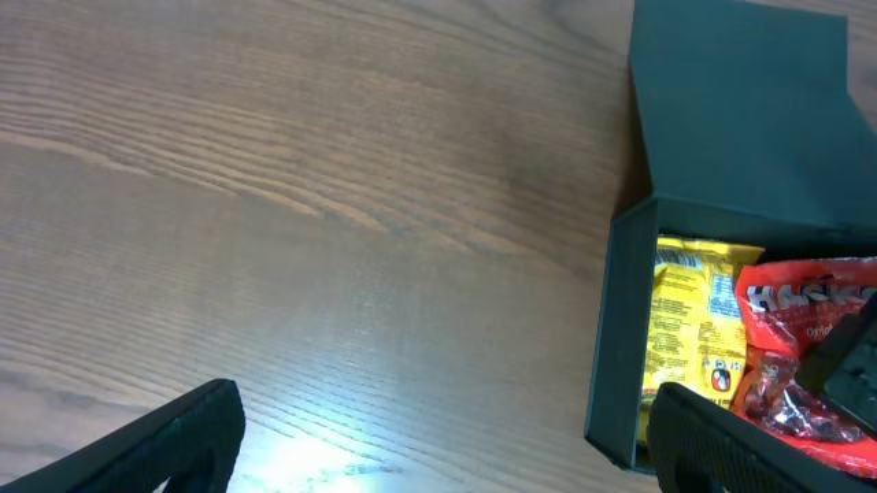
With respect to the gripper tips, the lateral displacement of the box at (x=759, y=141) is 252 mm to the right.
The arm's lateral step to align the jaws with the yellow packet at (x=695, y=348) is 190 mm to the right.
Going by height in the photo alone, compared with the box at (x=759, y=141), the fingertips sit lower.
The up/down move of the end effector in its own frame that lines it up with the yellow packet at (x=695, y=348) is 142 mm down.
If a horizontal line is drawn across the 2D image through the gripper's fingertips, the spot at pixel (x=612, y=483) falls below it.
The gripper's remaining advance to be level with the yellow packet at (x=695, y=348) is 194 mm.
